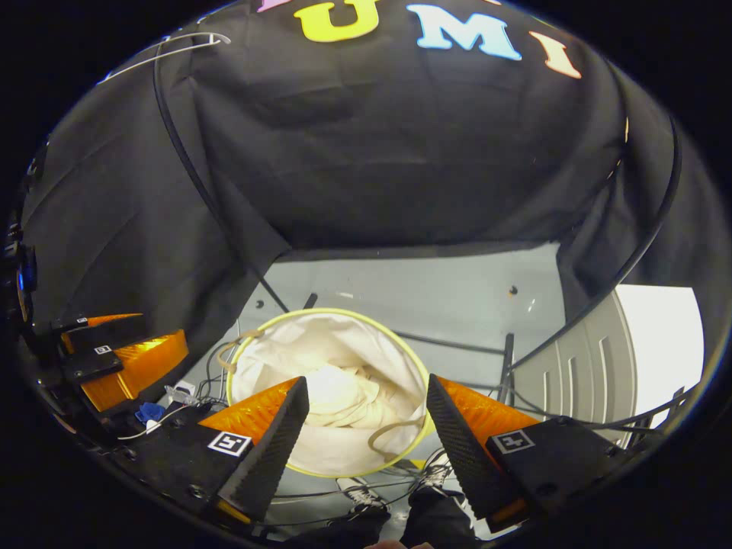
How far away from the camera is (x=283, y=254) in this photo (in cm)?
130.0

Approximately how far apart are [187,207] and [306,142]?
54.5cm

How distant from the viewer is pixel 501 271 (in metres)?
1.01

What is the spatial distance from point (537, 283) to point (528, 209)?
390 millimetres

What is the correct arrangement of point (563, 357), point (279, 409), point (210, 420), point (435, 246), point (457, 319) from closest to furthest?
1. point (210, 420)
2. point (279, 409)
3. point (563, 357)
4. point (457, 319)
5. point (435, 246)

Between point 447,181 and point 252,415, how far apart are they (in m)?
0.98

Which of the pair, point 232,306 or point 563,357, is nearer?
point 563,357

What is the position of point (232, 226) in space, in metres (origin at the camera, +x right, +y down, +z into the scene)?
(-0.649, -0.272, 1.046)

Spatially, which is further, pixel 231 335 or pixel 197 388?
pixel 231 335

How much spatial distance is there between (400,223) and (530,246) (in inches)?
27.99

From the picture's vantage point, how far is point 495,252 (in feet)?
3.54

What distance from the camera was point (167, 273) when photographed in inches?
28.14

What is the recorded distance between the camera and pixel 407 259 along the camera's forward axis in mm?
1140

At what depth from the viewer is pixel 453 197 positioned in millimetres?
915

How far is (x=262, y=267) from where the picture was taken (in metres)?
1.20

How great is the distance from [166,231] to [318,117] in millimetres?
732

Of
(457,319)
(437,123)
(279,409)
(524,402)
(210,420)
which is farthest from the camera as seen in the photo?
(457,319)

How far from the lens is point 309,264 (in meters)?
1.22

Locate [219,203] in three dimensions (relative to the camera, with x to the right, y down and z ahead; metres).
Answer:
(-0.692, -0.386, 0.957)

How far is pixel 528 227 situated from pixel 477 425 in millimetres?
1223

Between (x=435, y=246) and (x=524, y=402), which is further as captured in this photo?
(x=435, y=246)

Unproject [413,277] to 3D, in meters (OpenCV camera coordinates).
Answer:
(0.212, 0.013, 1.069)

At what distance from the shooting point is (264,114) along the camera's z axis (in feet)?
2.15
